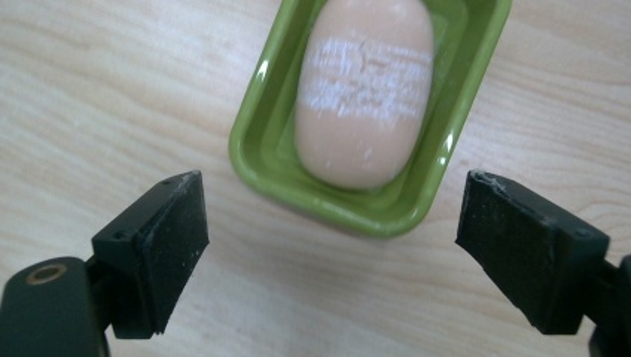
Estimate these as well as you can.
What's the z-distance of the surface at column 232, row 119 from the camera?
17.5 centimeters
Range to the surface at column 338, row 51?
13.4 centimeters
Tell me the distance between the camera and the surface at column 374, row 89.
13.4 centimeters
camera distance: the surface at column 55, row 136 less than the surface at column 359, row 156? (yes/no)
No
From the camera, how far is the surface at column 473, row 40?
14.2 centimeters
